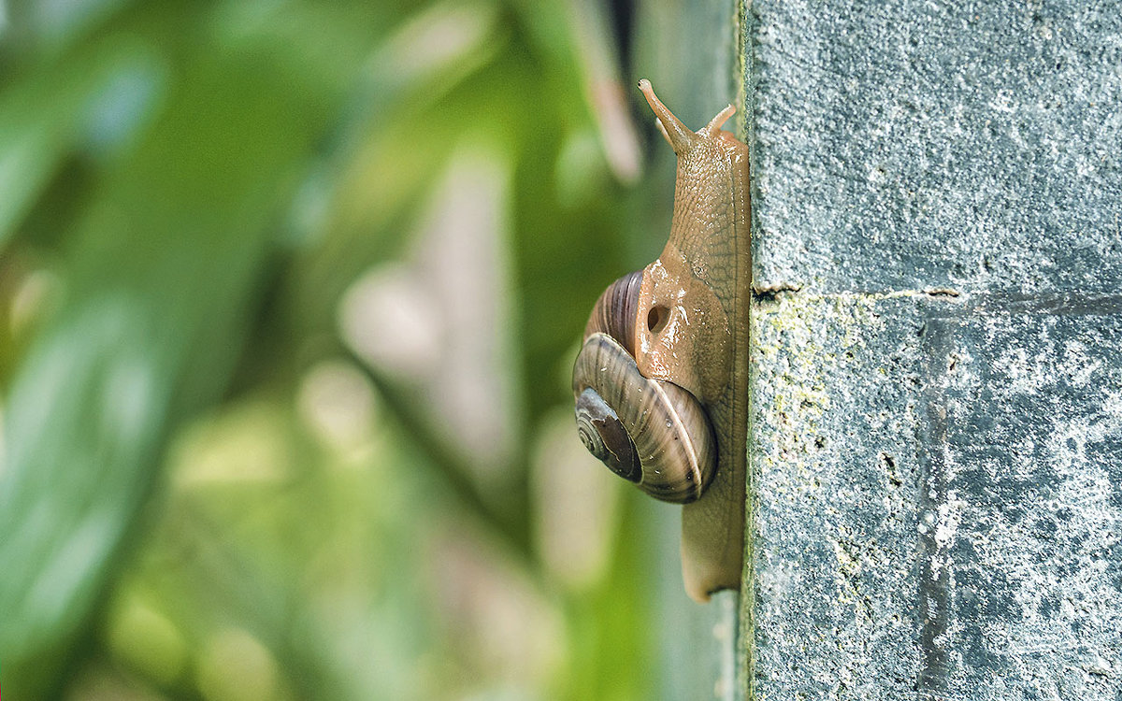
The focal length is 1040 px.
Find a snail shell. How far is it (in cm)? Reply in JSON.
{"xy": [638, 407], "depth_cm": 10.2}
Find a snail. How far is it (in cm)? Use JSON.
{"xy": [680, 358], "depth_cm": 10.4}
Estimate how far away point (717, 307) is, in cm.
10.4
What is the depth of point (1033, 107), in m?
0.087
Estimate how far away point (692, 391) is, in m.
0.104
